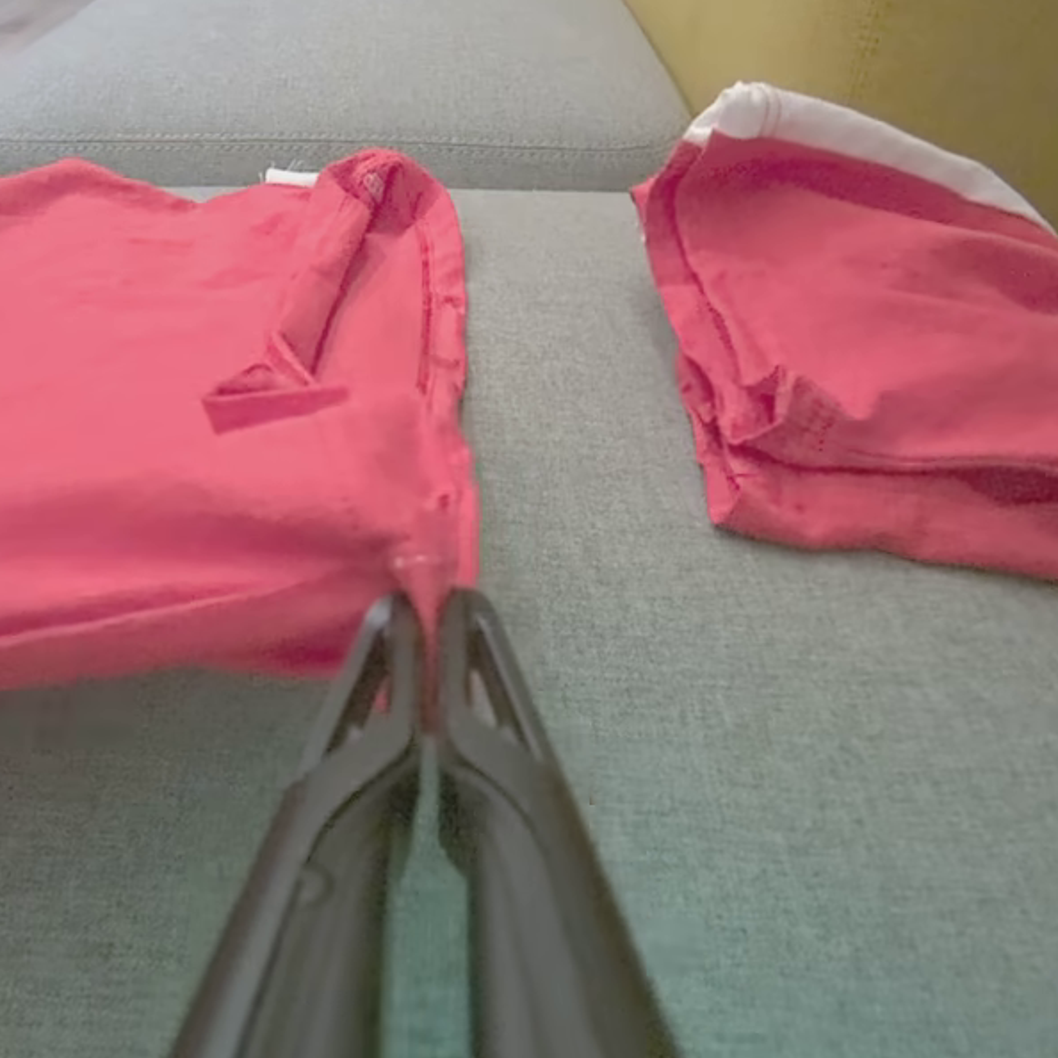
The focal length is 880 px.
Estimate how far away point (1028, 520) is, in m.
0.212
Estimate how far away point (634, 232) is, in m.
0.359
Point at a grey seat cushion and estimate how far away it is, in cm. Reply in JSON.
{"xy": [335, 29], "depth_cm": 67.1}
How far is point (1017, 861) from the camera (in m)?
0.163
